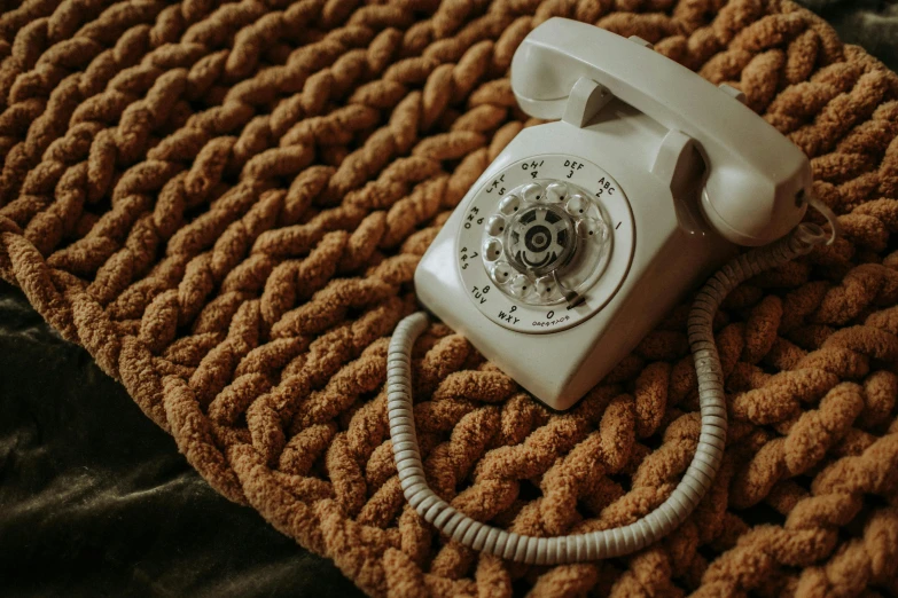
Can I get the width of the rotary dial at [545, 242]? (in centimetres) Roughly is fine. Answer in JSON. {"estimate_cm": 11}
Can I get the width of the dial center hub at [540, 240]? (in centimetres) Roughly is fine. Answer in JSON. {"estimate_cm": 5}
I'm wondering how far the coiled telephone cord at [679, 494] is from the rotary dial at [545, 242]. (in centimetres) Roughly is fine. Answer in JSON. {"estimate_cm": 19}
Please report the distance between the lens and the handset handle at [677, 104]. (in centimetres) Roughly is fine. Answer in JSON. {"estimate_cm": 68}
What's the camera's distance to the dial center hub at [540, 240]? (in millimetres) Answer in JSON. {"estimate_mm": 704}
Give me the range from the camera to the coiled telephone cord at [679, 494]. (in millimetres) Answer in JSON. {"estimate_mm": 653}
